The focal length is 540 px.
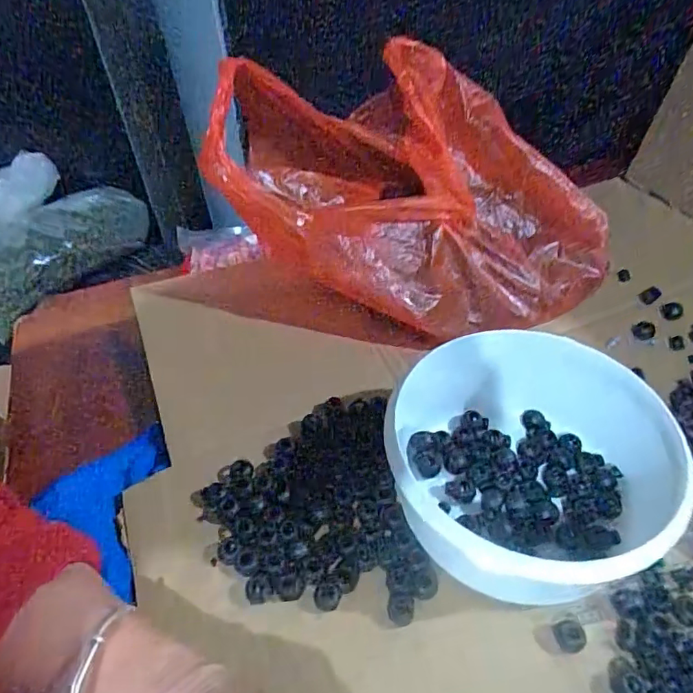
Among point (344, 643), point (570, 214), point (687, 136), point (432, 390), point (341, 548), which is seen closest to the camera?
point (344, 643)

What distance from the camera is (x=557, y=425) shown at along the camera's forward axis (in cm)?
38.1

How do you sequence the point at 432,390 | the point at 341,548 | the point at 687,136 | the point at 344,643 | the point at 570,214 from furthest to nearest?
the point at 687,136
the point at 570,214
the point at 432,390
the point at 341,548
the point at 344,643

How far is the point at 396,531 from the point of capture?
1.088 feet

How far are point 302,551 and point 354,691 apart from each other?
0.255ft

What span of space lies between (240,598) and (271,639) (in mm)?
30

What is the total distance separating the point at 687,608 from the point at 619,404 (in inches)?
4.64

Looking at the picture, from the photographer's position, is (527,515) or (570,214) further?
(570,214)

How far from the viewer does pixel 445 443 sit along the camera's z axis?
1.233 feet

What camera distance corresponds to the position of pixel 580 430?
1.216 ft

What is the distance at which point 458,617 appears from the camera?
30.3 centimetres

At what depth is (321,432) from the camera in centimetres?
38.3

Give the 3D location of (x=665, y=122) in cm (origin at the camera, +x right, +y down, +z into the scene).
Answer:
(34.2, -24.0, 57.7)

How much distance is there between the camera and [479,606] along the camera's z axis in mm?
307

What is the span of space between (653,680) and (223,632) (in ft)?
0.743

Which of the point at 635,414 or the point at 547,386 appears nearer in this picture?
the point at 635,414

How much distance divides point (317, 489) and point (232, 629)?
0.094 meters

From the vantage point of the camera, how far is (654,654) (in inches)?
11.14

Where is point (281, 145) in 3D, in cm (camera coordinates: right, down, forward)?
(-5.9, -18.2, 48.6)

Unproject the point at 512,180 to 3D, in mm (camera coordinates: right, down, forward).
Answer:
(143, -143, 463)

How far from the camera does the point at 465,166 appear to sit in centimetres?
47.7

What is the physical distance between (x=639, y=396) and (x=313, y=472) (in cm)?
21.2
